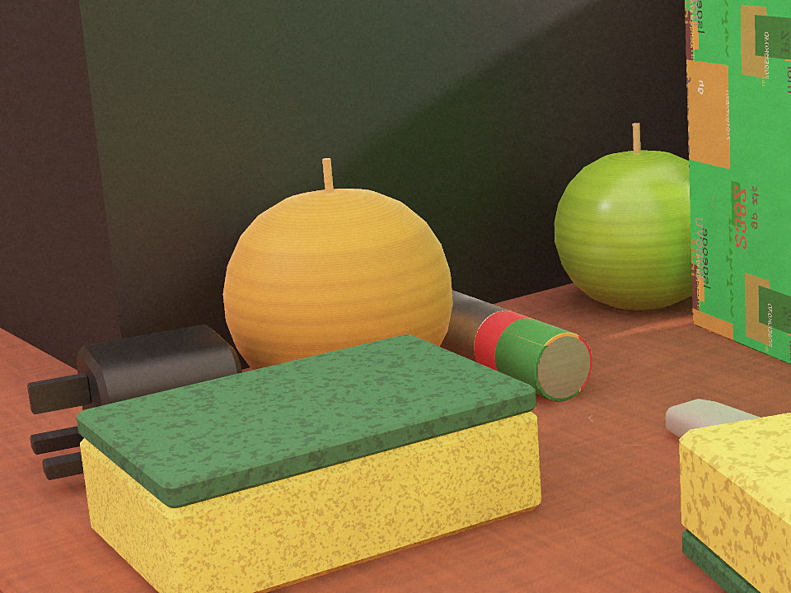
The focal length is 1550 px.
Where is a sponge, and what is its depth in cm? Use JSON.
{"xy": [308, 465], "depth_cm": 34.7}
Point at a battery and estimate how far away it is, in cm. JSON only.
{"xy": [519, 347], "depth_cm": 46.1}
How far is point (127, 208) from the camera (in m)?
0.481
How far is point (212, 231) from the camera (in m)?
0.500
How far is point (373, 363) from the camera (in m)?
0.404
